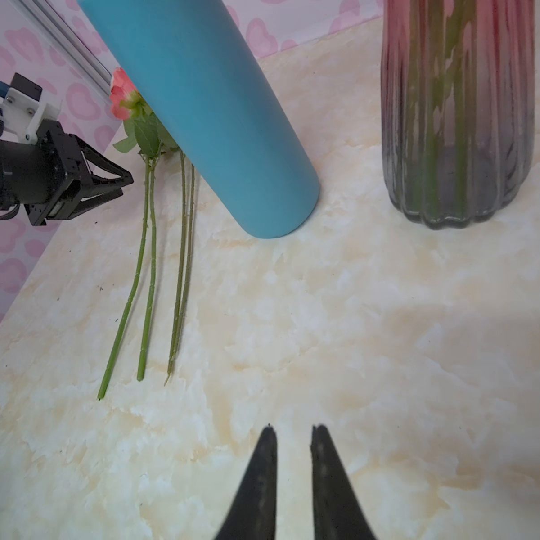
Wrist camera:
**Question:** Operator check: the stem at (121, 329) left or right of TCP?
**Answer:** left

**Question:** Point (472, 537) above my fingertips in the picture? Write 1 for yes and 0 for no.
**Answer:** 0

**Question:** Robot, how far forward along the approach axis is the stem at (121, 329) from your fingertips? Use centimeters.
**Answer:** 23.5

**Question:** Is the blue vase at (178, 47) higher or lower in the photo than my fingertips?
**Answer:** higher

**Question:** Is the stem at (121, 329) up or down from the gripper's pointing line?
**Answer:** down

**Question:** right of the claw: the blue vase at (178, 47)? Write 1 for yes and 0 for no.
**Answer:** 0

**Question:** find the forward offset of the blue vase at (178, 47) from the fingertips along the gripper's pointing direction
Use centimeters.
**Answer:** 15.7

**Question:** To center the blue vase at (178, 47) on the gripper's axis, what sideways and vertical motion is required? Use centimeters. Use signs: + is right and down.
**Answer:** -6.5, -11.8

